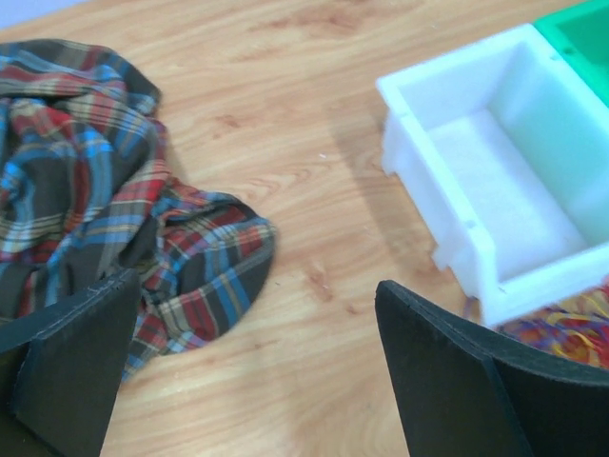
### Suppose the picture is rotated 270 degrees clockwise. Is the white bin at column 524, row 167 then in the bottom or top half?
top

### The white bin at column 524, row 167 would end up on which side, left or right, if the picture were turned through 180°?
left

